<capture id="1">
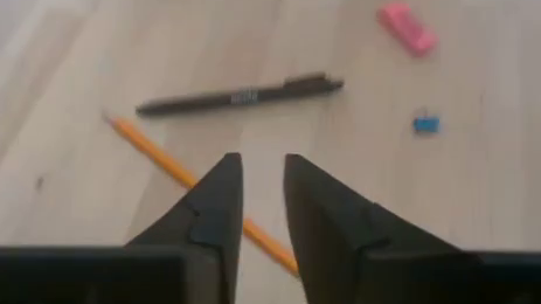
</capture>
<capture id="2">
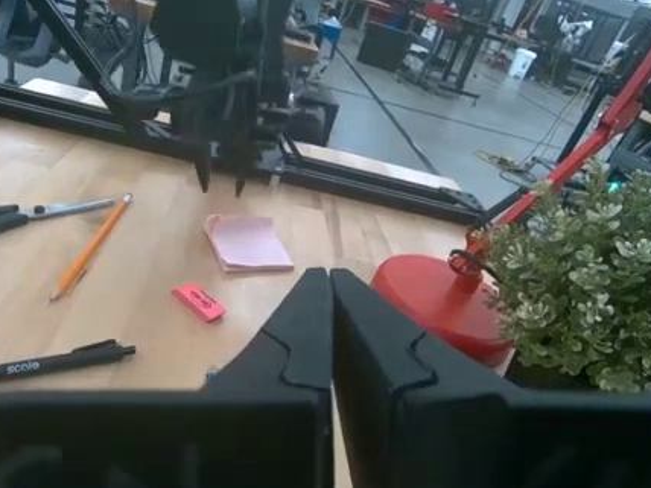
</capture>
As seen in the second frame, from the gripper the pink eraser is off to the left.
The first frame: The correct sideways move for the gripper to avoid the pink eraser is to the left.
